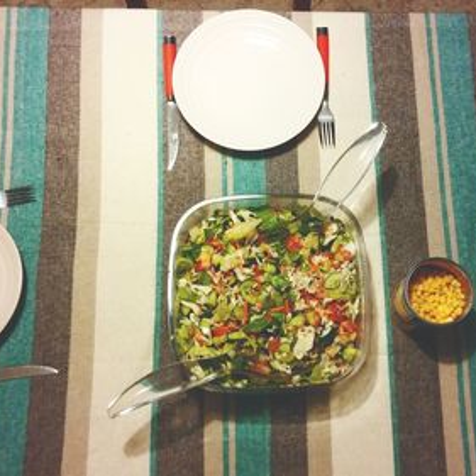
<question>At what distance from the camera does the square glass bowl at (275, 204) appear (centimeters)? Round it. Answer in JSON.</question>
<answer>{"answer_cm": 91}</answer>
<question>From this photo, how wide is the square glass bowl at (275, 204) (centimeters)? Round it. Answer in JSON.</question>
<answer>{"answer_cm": 27}</answer>
